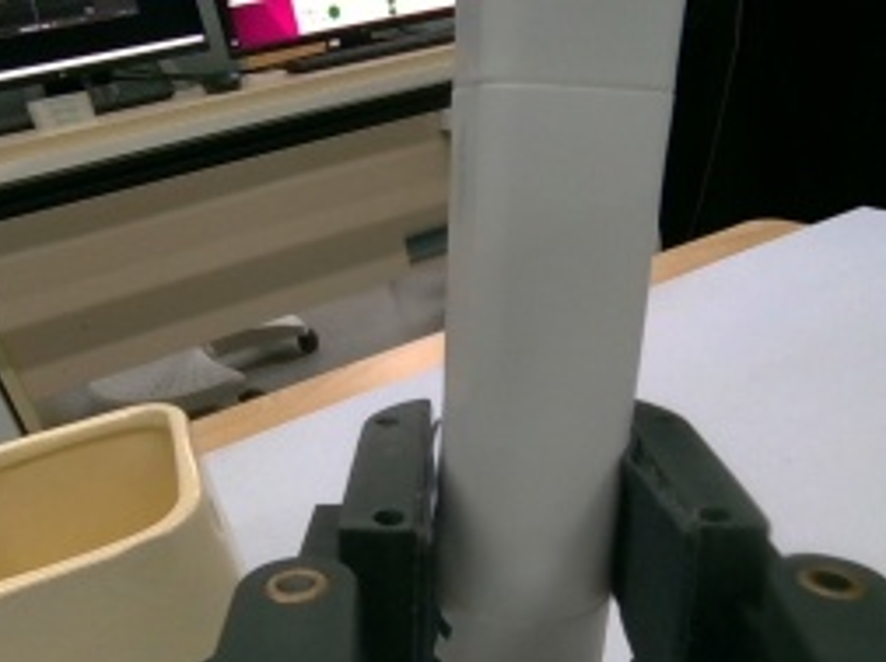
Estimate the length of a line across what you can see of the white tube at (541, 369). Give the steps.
Actual size ~ 2.2 cm
Edges: (447, 363), (636, 377)
Size in the image = sqrt((636 - 447)**2 + (377 - 363)**2) = 190 px
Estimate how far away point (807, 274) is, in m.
0.525
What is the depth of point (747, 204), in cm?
148.3
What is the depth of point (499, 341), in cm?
8.5
